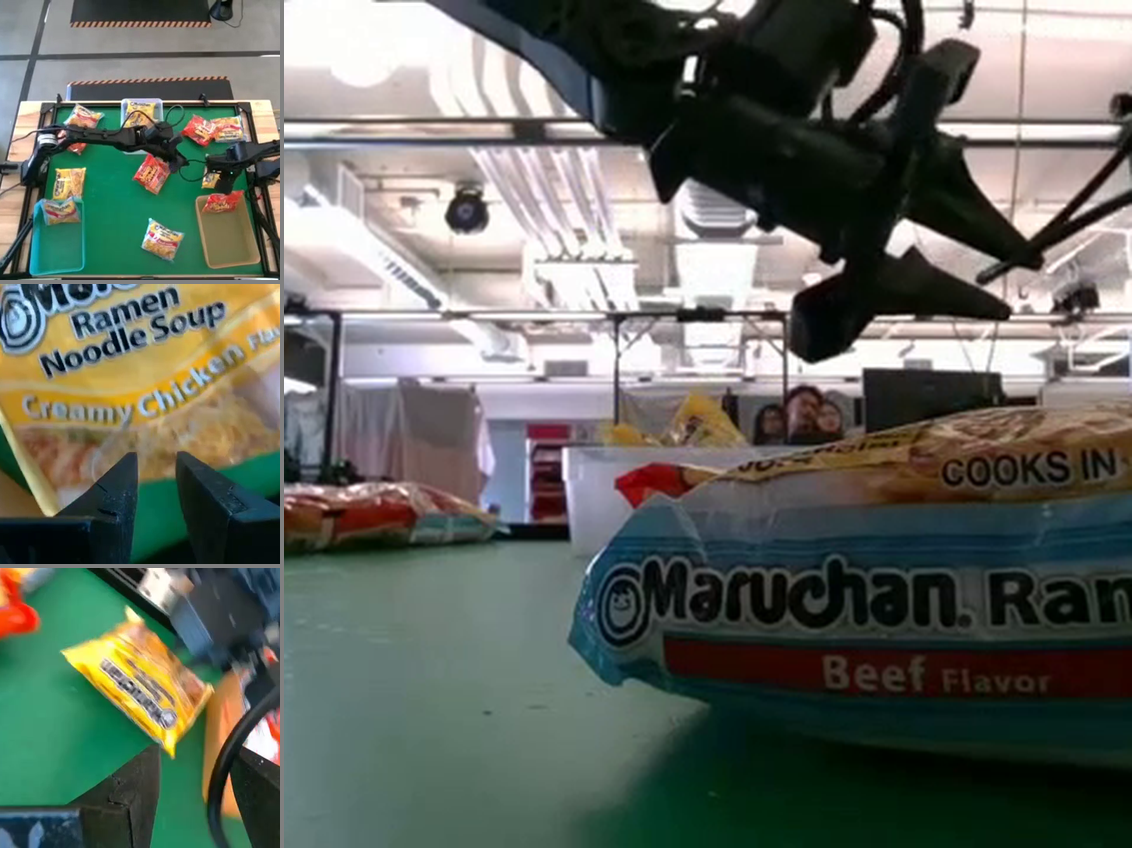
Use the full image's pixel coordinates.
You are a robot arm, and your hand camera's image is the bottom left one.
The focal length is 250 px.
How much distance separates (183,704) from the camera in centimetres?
26.5

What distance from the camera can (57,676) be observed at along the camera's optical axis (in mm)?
252

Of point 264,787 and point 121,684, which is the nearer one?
point 264,787

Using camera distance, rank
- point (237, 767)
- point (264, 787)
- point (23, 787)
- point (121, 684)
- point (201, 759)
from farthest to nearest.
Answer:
point (201, 759) > point (121, 684) > point (23, 787) > point (237, 767) > point (264, 787)

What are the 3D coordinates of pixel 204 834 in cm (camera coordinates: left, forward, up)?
(-6.6, 25.1, -13.0)

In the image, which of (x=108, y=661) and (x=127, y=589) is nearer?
(x=108, y=661)

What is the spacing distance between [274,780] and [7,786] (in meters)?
0.188

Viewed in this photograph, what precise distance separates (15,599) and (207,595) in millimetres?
153

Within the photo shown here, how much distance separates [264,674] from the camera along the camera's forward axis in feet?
0.660

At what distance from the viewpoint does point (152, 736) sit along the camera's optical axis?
0.812 feet

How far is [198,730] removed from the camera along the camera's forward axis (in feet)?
1.024

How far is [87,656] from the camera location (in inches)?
9.28

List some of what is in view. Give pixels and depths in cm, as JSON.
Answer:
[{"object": "yellow packet", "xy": [147, 689], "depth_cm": 24.9}]

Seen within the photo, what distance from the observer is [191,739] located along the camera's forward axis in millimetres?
300

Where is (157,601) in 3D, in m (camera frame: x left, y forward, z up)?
(-0.025, 0.351, 0.148)

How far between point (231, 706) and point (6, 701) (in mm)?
231

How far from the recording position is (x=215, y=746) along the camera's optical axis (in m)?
0.290

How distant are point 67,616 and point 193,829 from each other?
26.3 centimetres
